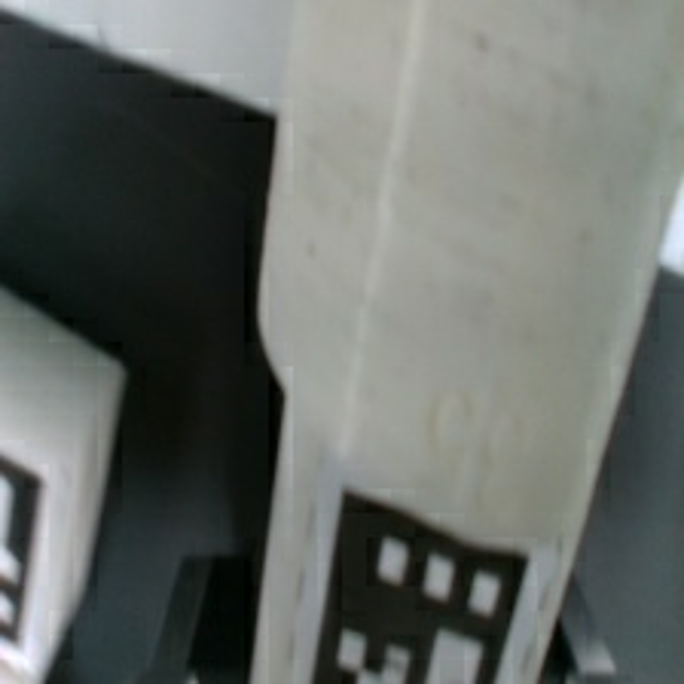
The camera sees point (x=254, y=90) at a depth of 3 inches.
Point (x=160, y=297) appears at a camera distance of 3 inches.
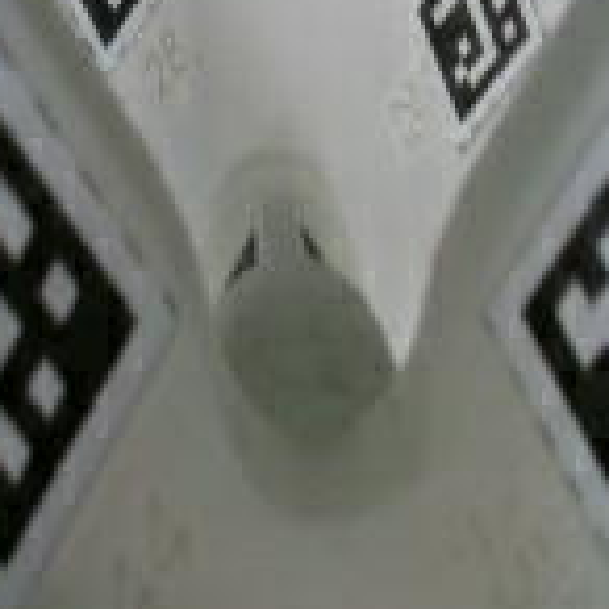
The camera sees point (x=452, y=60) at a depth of 7 inches.
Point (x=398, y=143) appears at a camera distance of 7 inches.
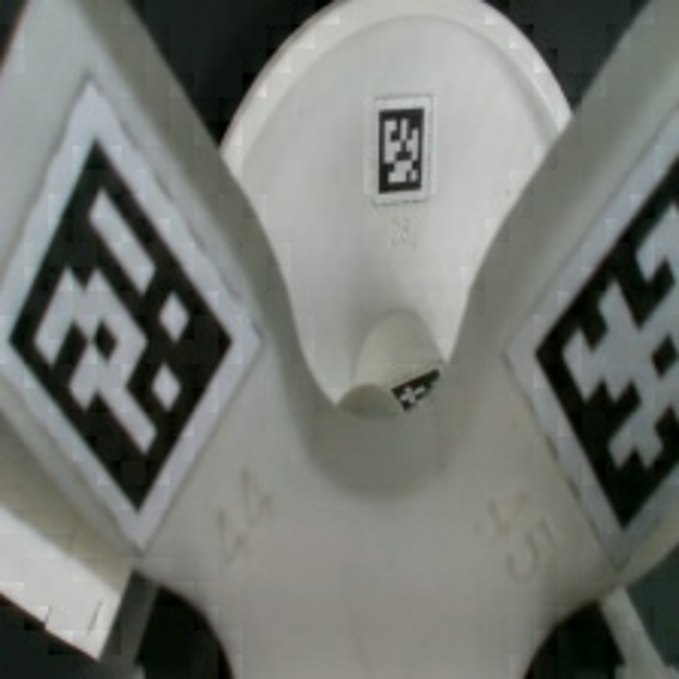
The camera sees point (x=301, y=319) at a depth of 9 inches.
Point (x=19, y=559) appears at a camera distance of 7 inches.
